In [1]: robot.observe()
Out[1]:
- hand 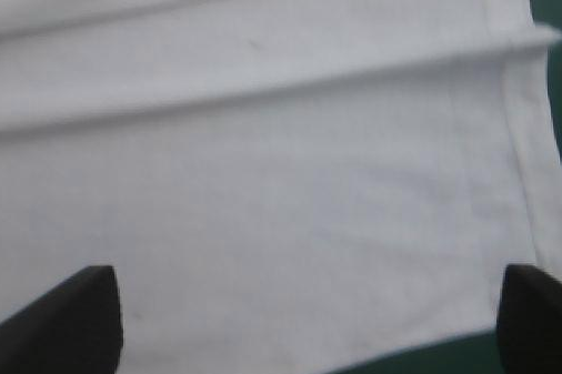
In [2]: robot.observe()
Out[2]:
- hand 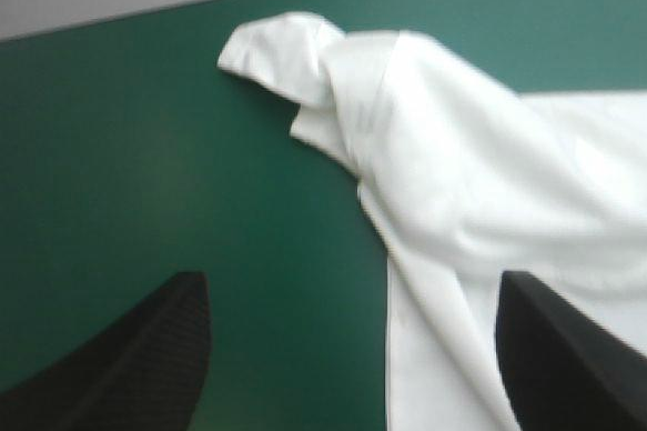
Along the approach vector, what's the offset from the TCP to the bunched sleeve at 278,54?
0.268 m.

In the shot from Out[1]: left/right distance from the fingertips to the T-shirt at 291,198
Left 0.009 m.

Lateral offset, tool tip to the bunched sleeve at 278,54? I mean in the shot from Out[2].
Left 0.048 m.

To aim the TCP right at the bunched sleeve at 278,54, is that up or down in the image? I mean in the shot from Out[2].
Up.

